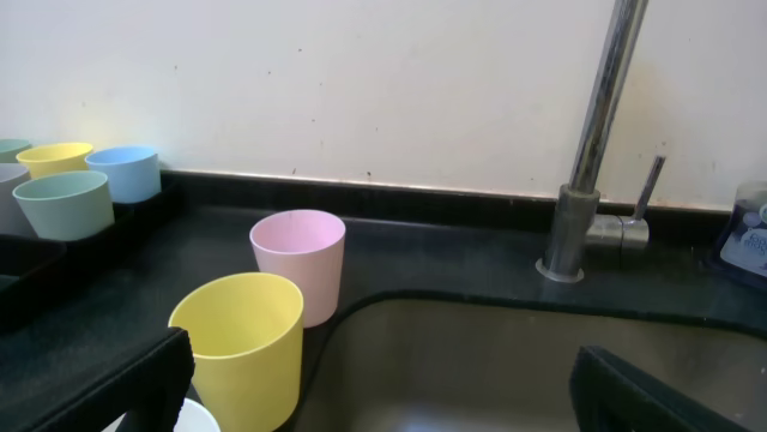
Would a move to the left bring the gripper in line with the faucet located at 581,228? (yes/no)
No
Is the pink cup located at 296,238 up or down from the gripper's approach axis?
Down
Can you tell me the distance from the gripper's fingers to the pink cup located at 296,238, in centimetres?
25.4 cm
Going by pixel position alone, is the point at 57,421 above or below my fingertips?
Below
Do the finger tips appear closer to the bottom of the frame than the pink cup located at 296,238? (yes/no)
Yes
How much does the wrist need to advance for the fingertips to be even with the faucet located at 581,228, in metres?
0.250 m
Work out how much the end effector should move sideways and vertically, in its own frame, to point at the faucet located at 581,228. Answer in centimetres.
Right 18.1 cm, down 10.3 cm
